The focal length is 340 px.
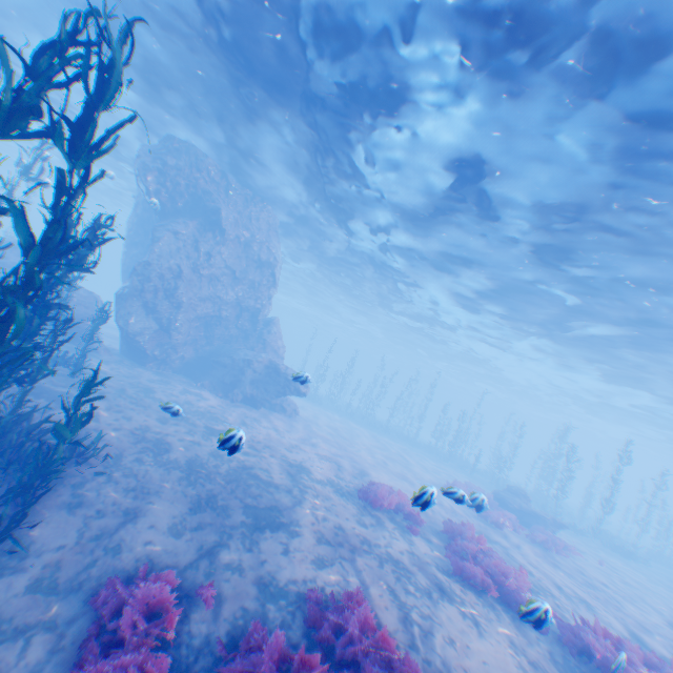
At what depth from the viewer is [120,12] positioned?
12.2 meters

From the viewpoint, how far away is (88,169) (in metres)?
5.72

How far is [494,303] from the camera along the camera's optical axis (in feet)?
77.7

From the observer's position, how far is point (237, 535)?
764cm

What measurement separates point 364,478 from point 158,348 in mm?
13114

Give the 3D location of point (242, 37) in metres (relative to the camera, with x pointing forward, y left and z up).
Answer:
(11.08, 3.10, 9.85)

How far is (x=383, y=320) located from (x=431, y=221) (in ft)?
91.7

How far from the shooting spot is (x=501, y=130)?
10438 millimetres

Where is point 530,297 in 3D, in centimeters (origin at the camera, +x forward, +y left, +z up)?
(2045, -1179, 240)

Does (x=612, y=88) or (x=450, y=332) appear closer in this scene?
(x=612, y=88)

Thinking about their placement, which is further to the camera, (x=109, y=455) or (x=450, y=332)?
(x=450, y=332)

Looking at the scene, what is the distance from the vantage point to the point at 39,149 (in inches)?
458

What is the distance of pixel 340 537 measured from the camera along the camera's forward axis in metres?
8.79

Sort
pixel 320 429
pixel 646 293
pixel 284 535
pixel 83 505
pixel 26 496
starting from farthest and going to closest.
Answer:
pixel 320 429
pixel 646 293
pixel 284 535
pixel 83 505
pixel 26 496

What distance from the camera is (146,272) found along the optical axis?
58.7ft

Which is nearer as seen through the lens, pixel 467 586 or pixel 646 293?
pixel 467 586

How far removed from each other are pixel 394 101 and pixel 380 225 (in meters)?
8.73

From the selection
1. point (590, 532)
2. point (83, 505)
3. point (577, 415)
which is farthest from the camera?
point (577, 415)

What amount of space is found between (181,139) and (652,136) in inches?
837

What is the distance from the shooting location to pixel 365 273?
29.2 meters

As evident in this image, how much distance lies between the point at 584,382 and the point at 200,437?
3647cm

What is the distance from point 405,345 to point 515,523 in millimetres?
39227

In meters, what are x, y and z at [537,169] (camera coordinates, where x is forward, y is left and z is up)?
(11.27, -6.74, 5.58)
